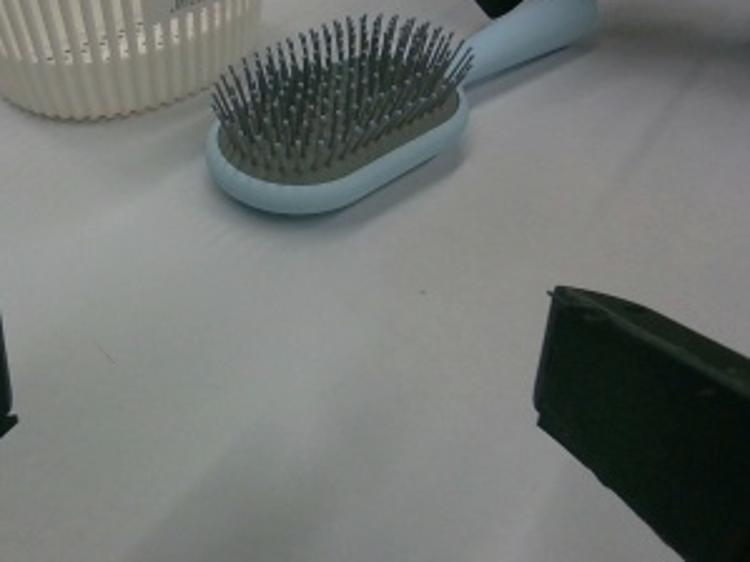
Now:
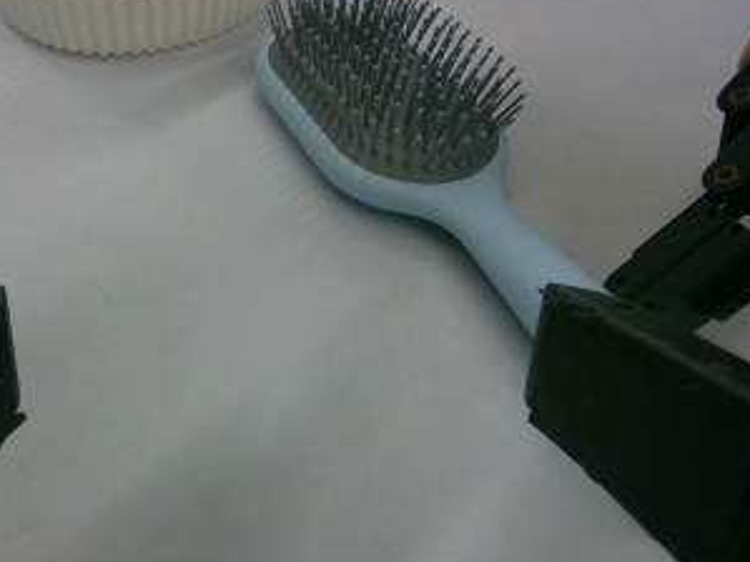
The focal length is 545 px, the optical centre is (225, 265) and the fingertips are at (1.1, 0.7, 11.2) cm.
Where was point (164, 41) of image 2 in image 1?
[152, 99]
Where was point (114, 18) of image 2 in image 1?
[102, 83]
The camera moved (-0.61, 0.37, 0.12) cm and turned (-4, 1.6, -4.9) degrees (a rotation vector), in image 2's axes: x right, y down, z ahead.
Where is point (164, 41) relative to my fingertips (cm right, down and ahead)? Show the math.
Same point in image 1: (152, 99)
Lens distortion: small
With the camera's turn undone = (152, 99) rotated by (4, -1.6, 4.9) degrees = (151, 49)
Parallax in x = 151 − 164 = -13 px
Pixels from centre = 151 − 225 = -74 px
Depth = (focal length × move right − pixels from centre × move ahead) ÷ parallax = (545 × (-0.61) − (-74) × 0.12) ÷ (-13) = (-332.45 − (-8.88)) ÷ (-13) = -323.57 ÷ (-13) = 24.9 cm
Right of the camera = (x − centre x) × depth ÷ focal length = (164 − 225) × 24.9 ÷ 545 = -2.8 cm
Down from the camera = (y − centre y) × depth ÷ focal length = (41 − 265) × 24.9 ÷ 545 = -10.2 cm
From the fingertips = (right, down, depth) − fingertips = (-2.8, -10.2, 24.9) − (1.1, 0.7, 11.2) = (-3.9, -10.9, 13.7) cm
If I closed now, would that point be between the fingertips? no
